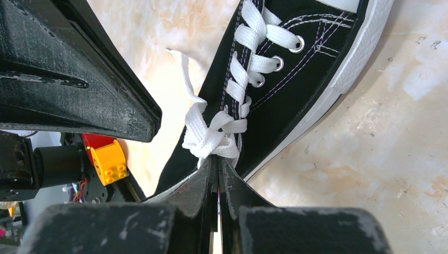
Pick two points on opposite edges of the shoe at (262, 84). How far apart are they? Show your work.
Actual size ~ 8.5 cm
Edges: (222, 40), (305, 131)
Apparent size = sqrt((305 - 222)**2 + (131 - 40)**2) = 123 px
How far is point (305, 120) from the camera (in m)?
0.139
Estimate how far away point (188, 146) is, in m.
0.127
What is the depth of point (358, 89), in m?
0.139
